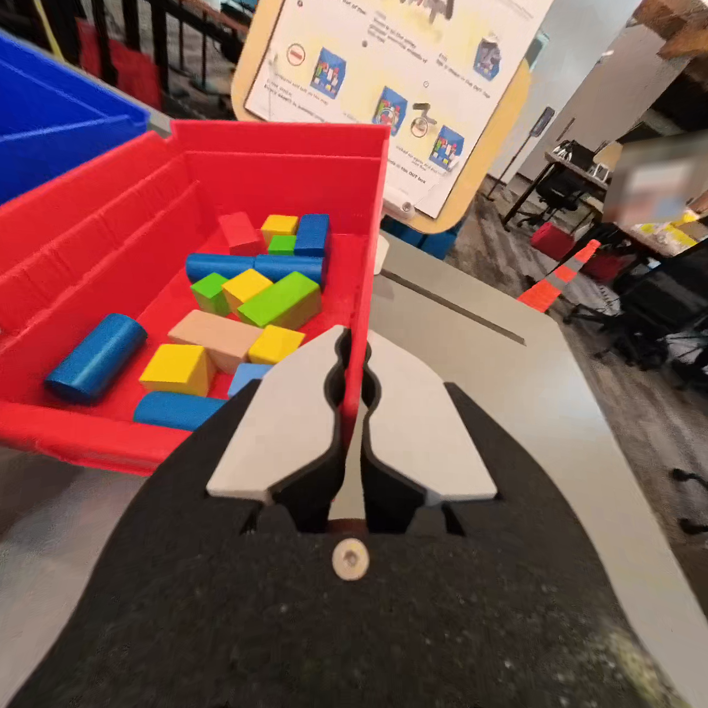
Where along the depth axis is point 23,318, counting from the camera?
17.4 centimetres
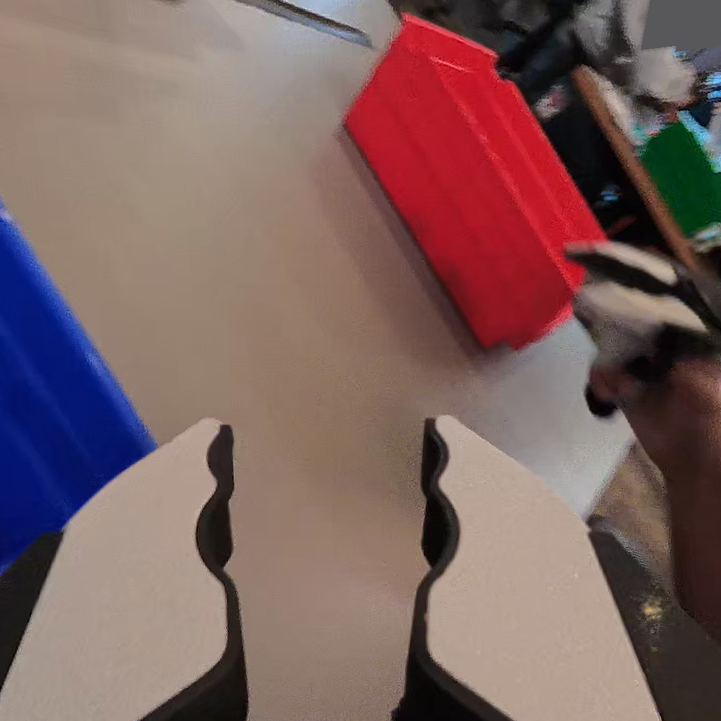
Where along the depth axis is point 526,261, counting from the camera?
54.1 centimetres
